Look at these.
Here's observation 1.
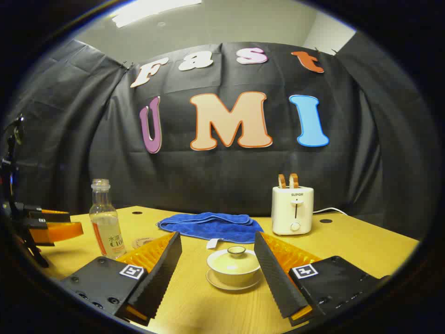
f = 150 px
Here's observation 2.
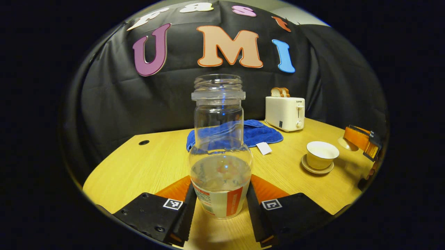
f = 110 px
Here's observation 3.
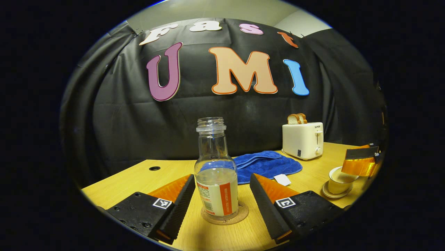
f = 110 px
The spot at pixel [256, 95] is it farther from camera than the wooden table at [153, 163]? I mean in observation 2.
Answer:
yes
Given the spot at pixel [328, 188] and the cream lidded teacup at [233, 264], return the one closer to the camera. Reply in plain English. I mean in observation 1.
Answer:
Depth-wise, of the spot at pixel [328, 188] and the cream lidded teacup at [233, 264], the nearer is the cream lidded teacup at [233, 264].
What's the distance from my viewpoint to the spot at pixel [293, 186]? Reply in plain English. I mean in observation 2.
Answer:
The range from the camera to the spot at pixel [293, 186] is 14.3cm.
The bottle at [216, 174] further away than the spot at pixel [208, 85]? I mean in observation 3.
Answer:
no
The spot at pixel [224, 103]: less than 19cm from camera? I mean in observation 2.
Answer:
yes
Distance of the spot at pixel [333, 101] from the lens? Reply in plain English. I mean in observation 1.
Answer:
The camera is separated from the spot at pixel [333, 101] by 57.4cm.
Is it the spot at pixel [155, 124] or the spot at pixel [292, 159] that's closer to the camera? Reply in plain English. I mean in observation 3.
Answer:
Between the spot at pixel [155, 124] and the spot at pixel [292, 159], the one that comes first in depth is the spot at pixel [292, 159].
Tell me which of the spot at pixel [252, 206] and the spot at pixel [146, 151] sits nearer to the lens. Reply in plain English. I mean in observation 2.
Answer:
Comparing the spot at pixel [252, 206] with the spot at pixel [146, 151], the nearer to the camera is the spot at pixel [252, 206].
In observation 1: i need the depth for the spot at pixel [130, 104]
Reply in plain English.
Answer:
The depth of the spot at pixel [130, 104] is 63.9cm.
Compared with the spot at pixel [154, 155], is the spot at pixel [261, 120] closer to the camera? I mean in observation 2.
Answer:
no
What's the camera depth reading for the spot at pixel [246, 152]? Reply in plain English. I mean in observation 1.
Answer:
The z-distance from the camera to the spot at pixel [246, 152] is 65.5cm.
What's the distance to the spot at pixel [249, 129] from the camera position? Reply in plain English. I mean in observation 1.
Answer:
Along the camera's viewing axis, the spot at pixel [249, 129] is 64.9cm out.
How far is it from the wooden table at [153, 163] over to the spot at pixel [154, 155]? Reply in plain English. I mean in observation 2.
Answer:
Taking depth into account, the wooden table at [153, 163] and the spot at pixel [154, 155] are 4.8cm apart.
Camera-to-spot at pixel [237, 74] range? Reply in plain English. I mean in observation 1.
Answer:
The camera depth at the spot at pixel [237, 74] is 68.6cm.
